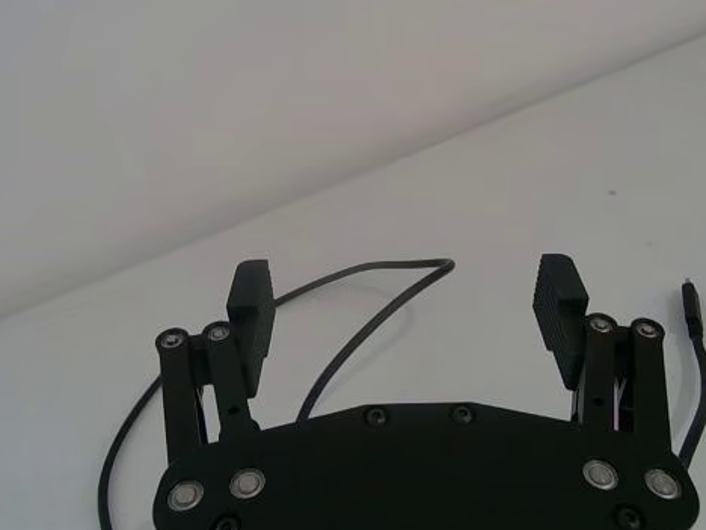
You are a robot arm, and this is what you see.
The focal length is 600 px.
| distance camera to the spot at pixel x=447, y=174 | 0.505 m |
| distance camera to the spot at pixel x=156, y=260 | 0.511 m |
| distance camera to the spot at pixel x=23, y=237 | 0.470 m |
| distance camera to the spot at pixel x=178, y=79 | 0.434 m |
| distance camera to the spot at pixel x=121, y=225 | 0.493 m |
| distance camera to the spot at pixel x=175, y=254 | 0.511 m |
